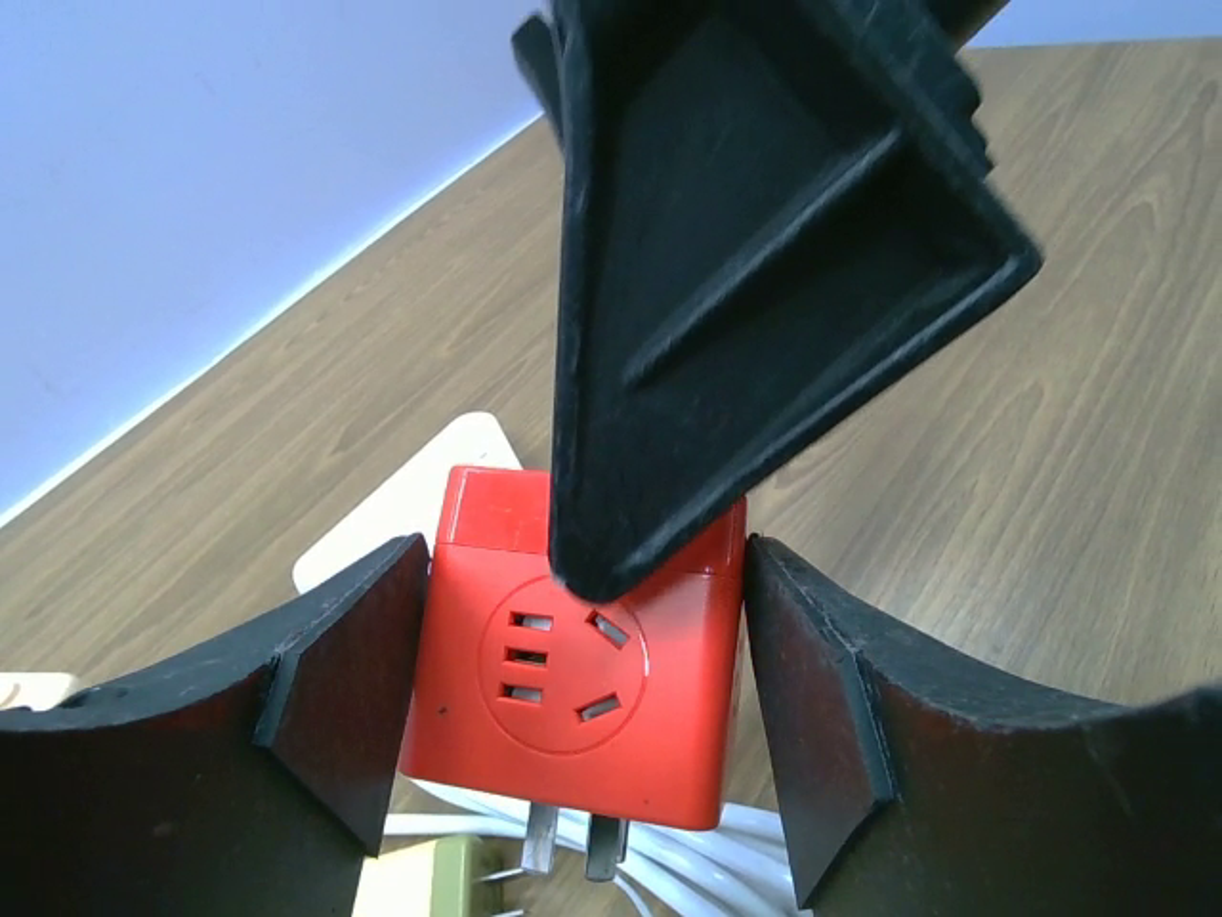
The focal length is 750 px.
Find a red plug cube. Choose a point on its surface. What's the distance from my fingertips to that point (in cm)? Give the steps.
Where the fingertips would meet: pixel (586, 550), depth ≈ 14.9 cm
Red plug cube: pixel (575, 698), depth ≈ 12.8 cm
Ahead = object depth − fingertip depth = 12.8 − 14.9 = -2.1 cm
Right of the fingertips ≈ -0.1 cm
Down from the fingertips ≈ 2.3 cm
Total distance = √(ahead² + right² + down²) = √((-2.1)² + (-0.1)² + 2.3²) = 3.1 cm
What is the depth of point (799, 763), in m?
0.11
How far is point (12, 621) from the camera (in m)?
0.47
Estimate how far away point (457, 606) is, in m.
0.14
